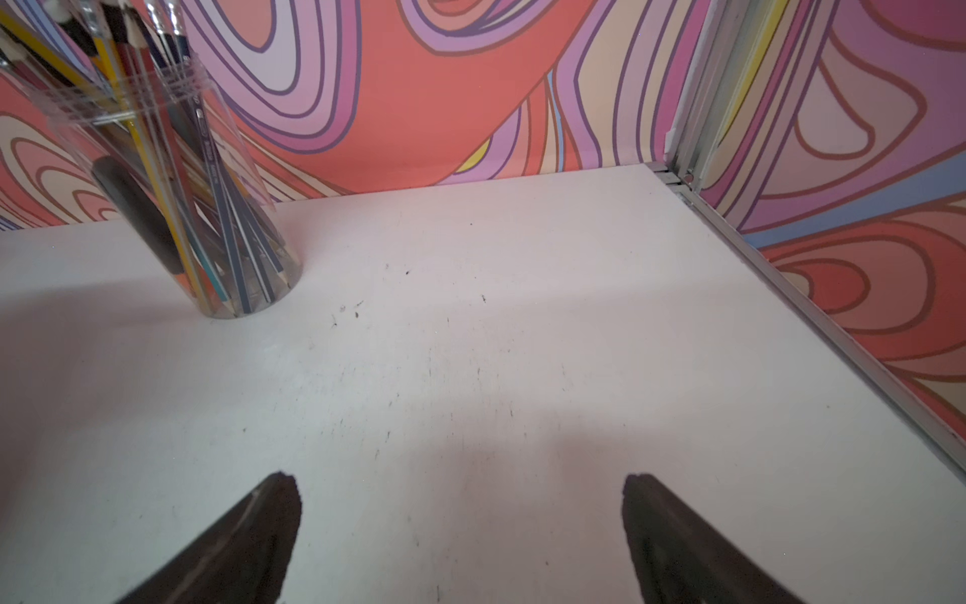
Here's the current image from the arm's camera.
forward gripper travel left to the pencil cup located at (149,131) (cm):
14.2
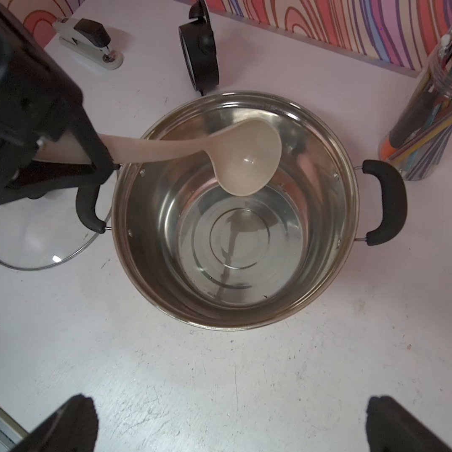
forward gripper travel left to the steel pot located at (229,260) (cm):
30.1
